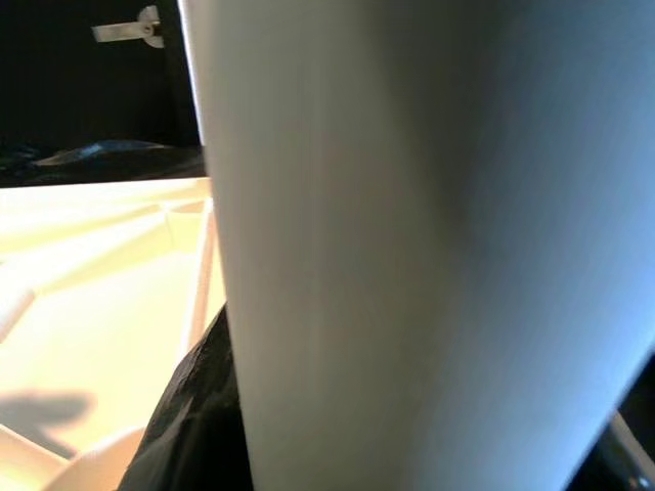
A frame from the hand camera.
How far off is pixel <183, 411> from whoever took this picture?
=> About 63 mm.
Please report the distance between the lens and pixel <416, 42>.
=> About 43 mm.
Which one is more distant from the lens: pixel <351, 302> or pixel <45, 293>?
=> Pixel <45, 293>.
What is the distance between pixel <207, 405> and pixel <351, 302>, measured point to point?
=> About 29 mm.
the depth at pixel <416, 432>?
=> About 62 mm.
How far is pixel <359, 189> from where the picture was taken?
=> About 50 mm.
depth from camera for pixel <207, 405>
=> About 63 mm.
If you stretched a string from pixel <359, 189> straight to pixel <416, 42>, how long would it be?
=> About 17 mm.
